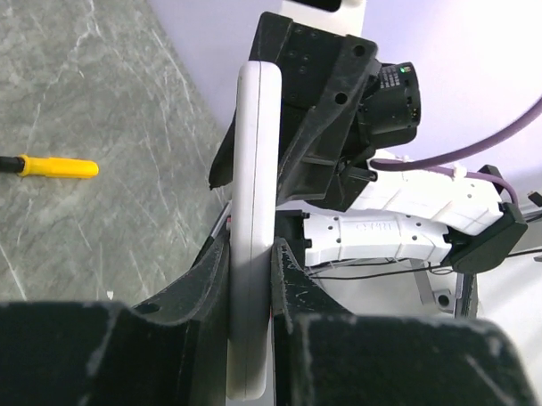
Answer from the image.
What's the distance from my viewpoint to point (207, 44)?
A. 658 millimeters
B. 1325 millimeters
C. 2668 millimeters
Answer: A
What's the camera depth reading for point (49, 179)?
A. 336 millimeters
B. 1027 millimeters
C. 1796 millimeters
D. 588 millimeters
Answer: A
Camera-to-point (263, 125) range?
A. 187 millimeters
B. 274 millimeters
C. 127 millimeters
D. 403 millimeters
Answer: C
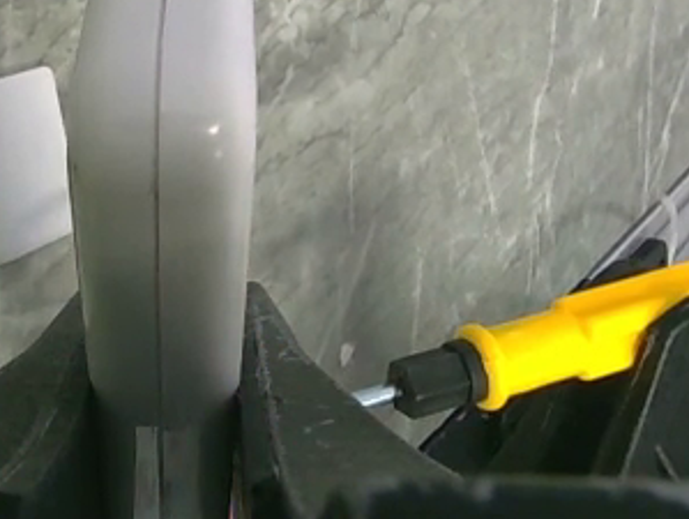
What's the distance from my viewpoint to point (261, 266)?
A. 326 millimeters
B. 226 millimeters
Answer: A
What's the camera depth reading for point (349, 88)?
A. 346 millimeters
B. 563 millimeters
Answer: A
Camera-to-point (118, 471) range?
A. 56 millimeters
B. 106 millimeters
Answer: B
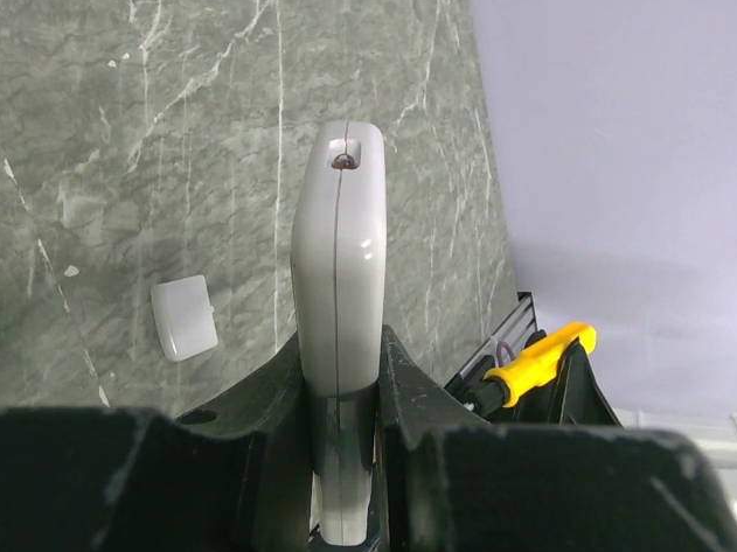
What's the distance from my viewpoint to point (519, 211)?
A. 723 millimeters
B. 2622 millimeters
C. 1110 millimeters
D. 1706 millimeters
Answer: A
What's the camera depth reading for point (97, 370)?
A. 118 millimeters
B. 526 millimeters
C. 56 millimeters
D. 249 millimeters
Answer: D
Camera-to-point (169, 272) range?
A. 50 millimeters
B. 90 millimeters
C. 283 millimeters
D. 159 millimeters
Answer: C
